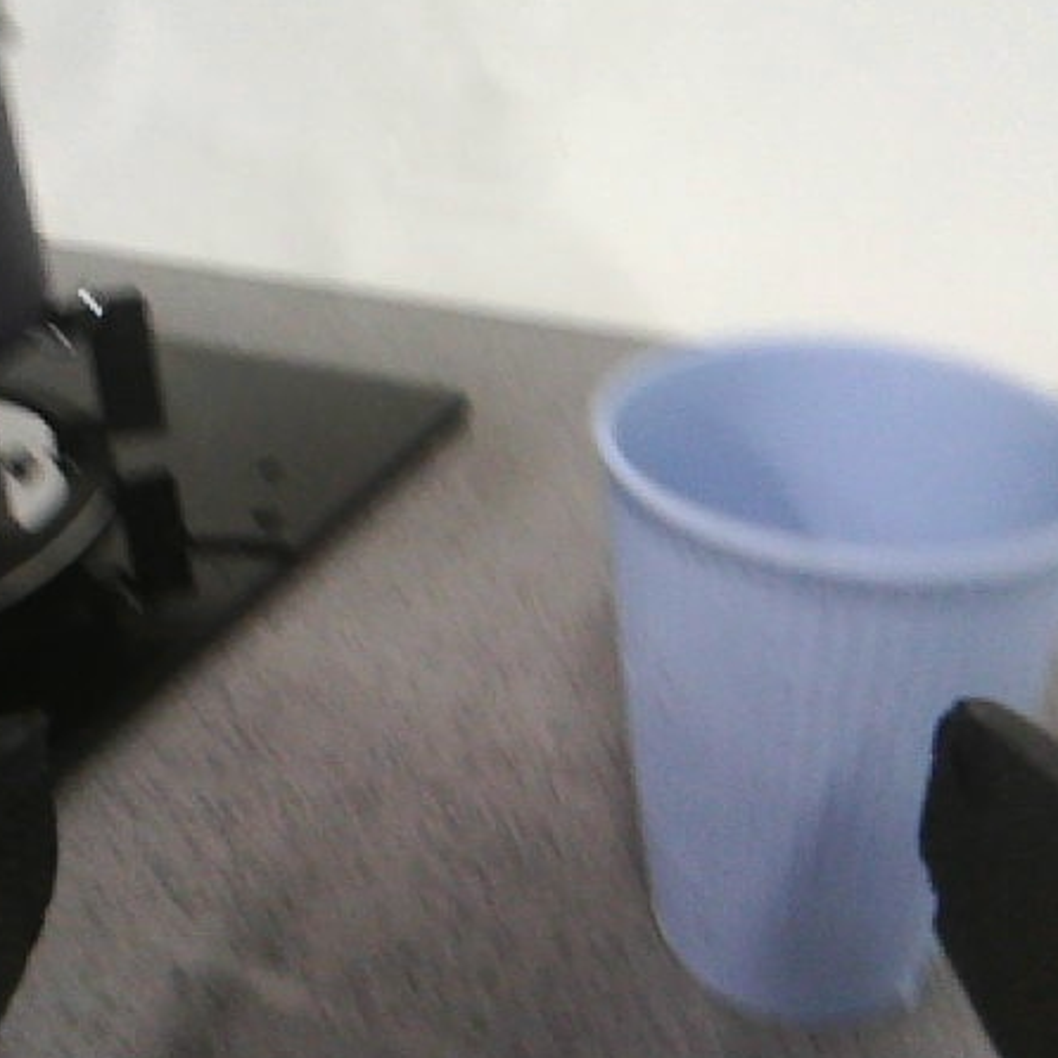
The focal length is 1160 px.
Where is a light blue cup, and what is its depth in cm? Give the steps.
Position in the image: (862, 525)
Edges: (845, 343), (920, 984)
Size in pixels = √((920 - 845)² + (984 - 343)²) = 645 px
Physical size ≈ 12.6 cm
Depth = focal length · physical size / size in pixels = 1160 · 12.6 / 645 = 22.7 cm
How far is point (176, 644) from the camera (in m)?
0.31
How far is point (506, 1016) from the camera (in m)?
0.22
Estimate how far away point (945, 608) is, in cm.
17.4
